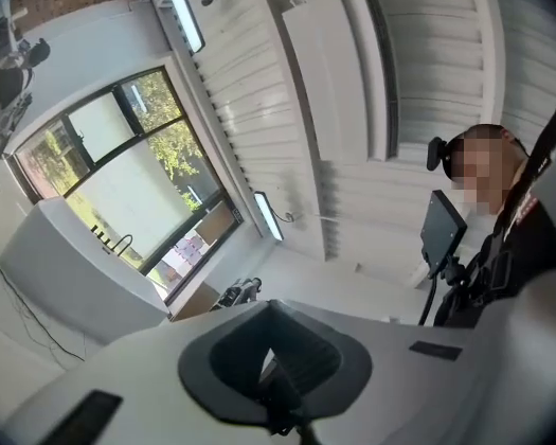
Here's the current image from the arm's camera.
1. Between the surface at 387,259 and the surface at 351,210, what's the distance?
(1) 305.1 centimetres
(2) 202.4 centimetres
2
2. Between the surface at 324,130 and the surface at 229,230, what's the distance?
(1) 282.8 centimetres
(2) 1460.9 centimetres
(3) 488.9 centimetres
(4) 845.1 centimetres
3
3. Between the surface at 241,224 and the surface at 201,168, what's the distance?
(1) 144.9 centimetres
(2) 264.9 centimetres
2
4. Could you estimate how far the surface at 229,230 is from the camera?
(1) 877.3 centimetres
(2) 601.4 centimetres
2
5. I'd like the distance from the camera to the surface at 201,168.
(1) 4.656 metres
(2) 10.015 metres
1
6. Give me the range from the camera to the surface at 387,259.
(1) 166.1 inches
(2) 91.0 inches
1
